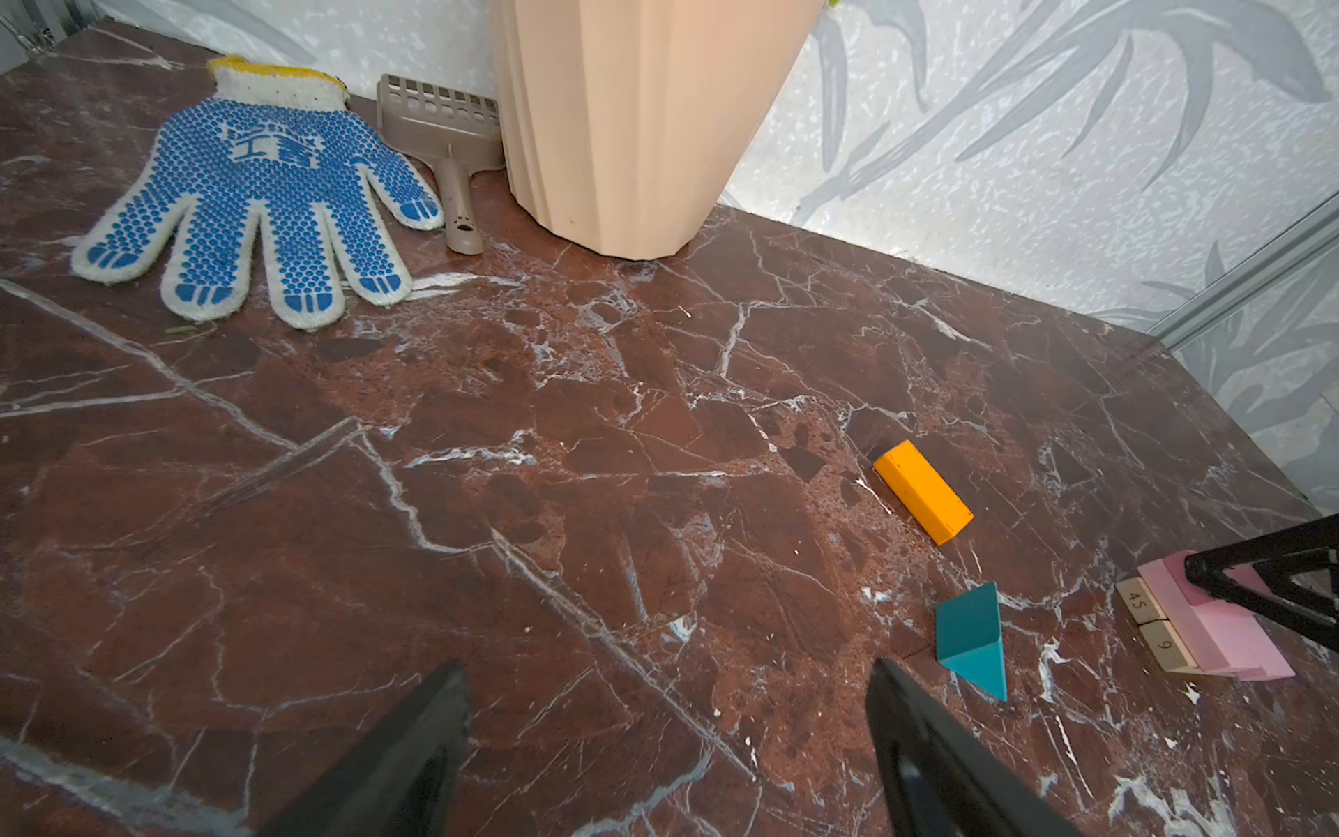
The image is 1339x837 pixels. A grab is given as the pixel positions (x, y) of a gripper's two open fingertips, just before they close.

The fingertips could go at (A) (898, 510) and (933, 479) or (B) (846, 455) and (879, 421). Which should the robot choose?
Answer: A

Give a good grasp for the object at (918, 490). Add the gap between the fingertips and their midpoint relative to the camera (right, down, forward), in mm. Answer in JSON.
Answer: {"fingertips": [[875, 451], [962, 540]], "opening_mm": 71, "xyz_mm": [160, 47, 301]}

